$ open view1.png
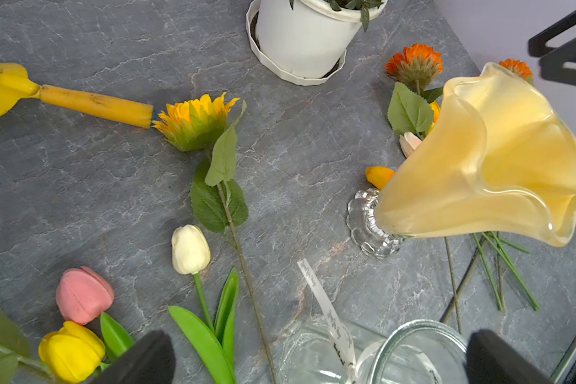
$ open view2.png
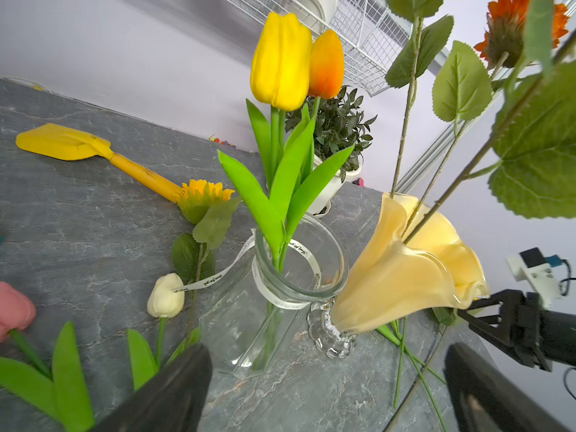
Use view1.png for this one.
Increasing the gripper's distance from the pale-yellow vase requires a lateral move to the left.
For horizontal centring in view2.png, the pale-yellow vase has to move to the left.
